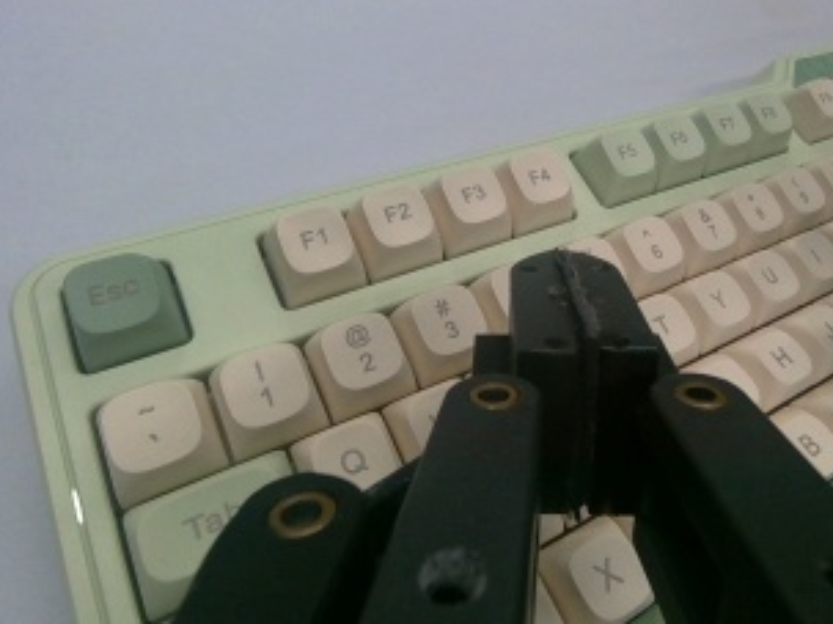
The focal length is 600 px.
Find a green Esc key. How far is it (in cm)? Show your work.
Position in the image: (127, 320)
Edges: (107, 259), (138, 356)
Span in the image = √((138 - 107)² + (356 - 259)²) = 102 px
Actual span ≈ 1.9 cm
Depth = focal length · actual span / span in the image = 600 · 1.9 / 102 = 11.2 cm
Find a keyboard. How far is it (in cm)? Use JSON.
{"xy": [243, 342], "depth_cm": 11.9}
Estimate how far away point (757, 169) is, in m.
0.180
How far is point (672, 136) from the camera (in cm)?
16.6
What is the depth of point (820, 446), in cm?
12.9
